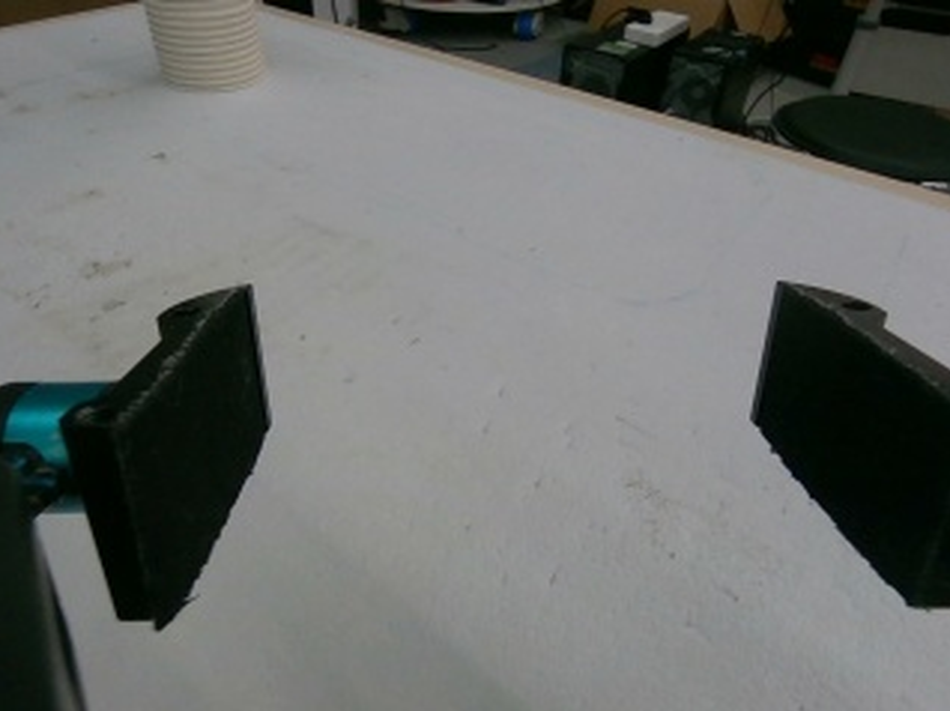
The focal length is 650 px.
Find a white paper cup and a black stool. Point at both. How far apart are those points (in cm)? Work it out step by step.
White paper cup: pixel (207, 43), depth: about 43.3 cm
Black stool: pixel (888, 138), depth: about 98.5 cm
Gap across the image: about 83.5 cm
Depth gap = 98.5 - 43.3 = 55.2 cm
Distance = sqrt(gap across the image^2 + depth gap^2) = sqrt(83.5^2 + 55.2^2) = 100.1 cm
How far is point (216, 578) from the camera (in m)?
0.179
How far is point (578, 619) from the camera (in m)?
0.174
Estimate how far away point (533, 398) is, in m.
0.235
